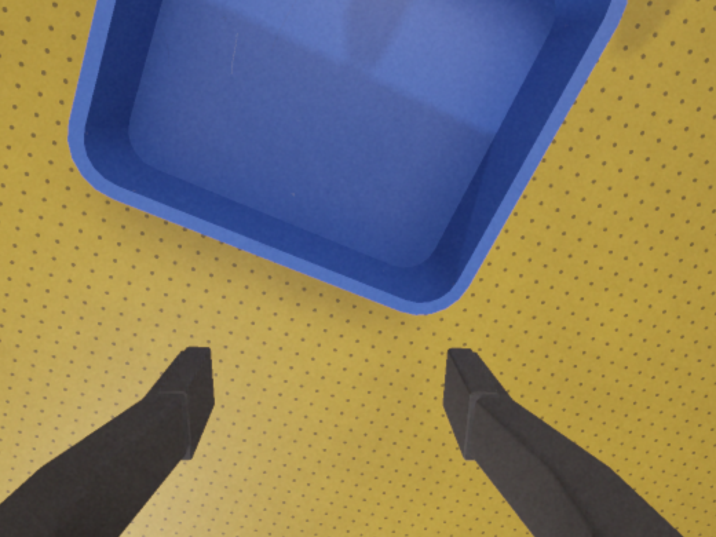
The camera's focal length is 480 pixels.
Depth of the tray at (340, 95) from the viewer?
0.193m

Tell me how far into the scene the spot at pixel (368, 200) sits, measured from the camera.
0.208m

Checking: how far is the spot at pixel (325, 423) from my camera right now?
0.252m

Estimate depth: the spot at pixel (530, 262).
0.227m

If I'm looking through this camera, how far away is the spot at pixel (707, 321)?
0.245m

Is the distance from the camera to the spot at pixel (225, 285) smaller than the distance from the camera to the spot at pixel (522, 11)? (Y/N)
N

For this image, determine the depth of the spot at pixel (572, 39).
0.169m

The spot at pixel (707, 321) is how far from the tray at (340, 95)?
0.211m

